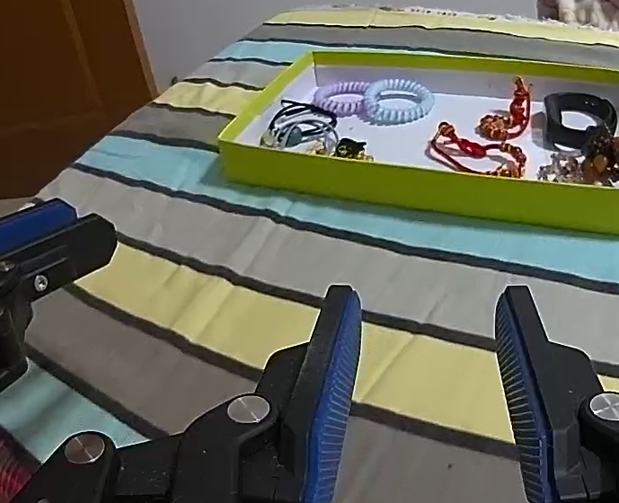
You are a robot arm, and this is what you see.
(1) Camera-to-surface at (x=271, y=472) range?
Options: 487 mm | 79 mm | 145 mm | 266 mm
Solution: 79 mm
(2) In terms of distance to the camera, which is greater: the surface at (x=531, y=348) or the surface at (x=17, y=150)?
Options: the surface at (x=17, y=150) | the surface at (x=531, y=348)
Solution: the surface at (x=17, y=150)
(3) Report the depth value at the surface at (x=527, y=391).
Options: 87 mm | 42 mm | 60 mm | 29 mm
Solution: 87 mm
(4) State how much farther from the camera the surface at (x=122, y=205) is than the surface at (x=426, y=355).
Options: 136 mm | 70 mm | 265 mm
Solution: 136 mm
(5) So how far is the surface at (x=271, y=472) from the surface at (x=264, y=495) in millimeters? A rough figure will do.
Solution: 5 mm
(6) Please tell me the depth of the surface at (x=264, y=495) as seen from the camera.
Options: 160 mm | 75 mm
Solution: 75 mm
